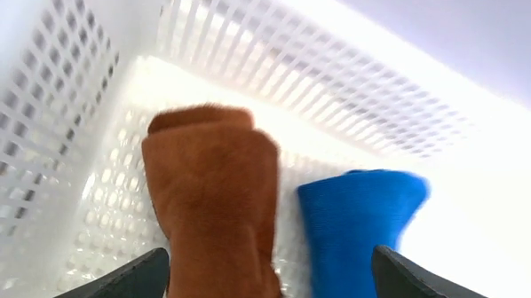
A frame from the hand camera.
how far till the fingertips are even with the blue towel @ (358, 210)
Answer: approximately 2.7 inches
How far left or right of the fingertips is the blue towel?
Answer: 2.2 inches right
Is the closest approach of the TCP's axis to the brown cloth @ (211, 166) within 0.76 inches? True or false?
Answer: false
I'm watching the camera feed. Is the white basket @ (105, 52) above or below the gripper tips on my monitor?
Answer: above
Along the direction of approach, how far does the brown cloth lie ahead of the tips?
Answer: approximately 2.6 inches
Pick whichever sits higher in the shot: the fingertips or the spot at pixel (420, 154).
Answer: the spot at pixel (420, 154)
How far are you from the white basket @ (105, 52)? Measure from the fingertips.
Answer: approximately 7.0 inches
